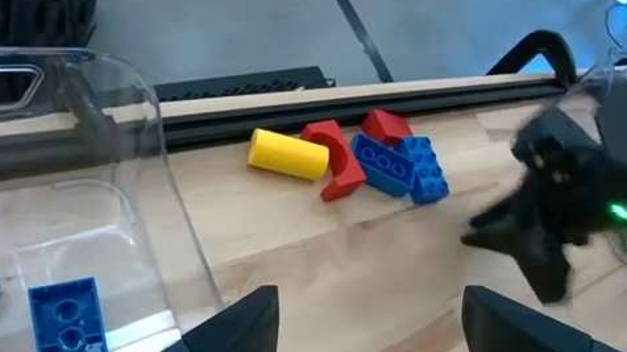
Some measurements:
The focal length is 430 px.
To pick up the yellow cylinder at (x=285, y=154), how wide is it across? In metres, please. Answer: roughly 0.029 metres
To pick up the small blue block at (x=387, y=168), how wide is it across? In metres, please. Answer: roughly 0.038 metres
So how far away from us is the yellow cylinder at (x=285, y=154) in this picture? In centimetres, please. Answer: roughly 33.7 centimetres
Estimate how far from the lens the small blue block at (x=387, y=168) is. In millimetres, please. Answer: roughly 383 millimetres
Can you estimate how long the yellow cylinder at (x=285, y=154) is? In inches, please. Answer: roughly 2.4 inches
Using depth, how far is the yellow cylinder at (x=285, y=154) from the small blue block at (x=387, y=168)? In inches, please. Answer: roughly 3.9 inches
